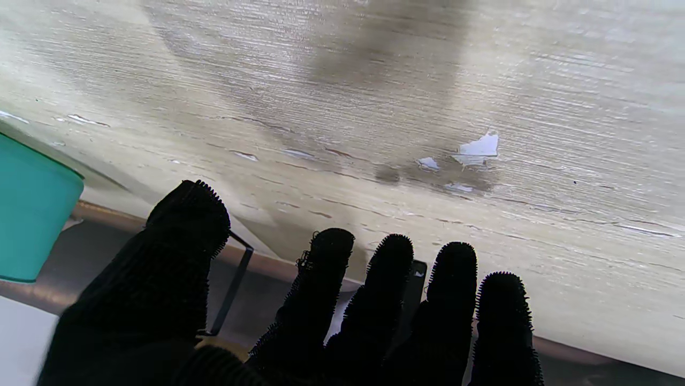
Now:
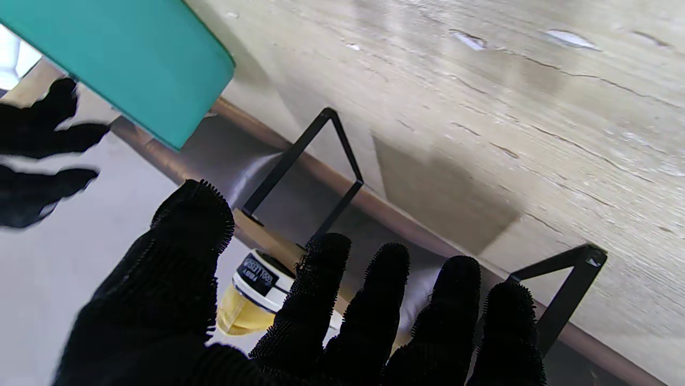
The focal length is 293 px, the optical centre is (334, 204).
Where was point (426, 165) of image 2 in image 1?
[285, 229]
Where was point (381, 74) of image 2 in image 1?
[208, 176]
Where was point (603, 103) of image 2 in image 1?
[343, 183]
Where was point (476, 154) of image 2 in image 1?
[307, 218]
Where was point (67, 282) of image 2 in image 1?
out of view
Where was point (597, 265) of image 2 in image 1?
[418, 275]
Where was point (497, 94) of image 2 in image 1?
[289, 183]
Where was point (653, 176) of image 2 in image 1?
[400, 216]
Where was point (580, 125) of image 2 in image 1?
[343, 195]
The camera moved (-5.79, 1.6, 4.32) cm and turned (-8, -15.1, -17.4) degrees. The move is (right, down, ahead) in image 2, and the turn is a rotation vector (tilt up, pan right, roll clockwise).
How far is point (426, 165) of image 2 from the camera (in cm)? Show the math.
In image 1: (285, 229)
Lens distortion: small
Without the rotation = (285, 229) rotated by (8, 15.1, 17.4) degrees = (363, 184)
Shift in x = 363 - 426 = -63 px
Pixels from centre = 363 - 334 = 29 px
Depth = (focal length · move right - pixels from centre · move ahead) / shift = (293 · (-5.79) - 29 · 4.32) / (-63) = (-1696.47 - 125.28) / (-63) = -1821.75 / (-63) = 28.9 cm
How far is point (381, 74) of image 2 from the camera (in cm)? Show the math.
In image 1: (208, 176)
Lens distortion: small
Without the rotation = (208, 176) rotated by (8, 15.1, 17.4) degrees = (308, 114)
Shift in x = 308 - 381 = -73 px
Pixels from centre = 308 - 334 = -26 px
Depth = (focal length · move right - pixels from centre · move ahead) / shift = (293 · (-5.79) - (-26) · 4.32) / (-73) = (-1696.47 - (-112.32)) / (-73) = -1584.15 / (-73) = 21.7 cm
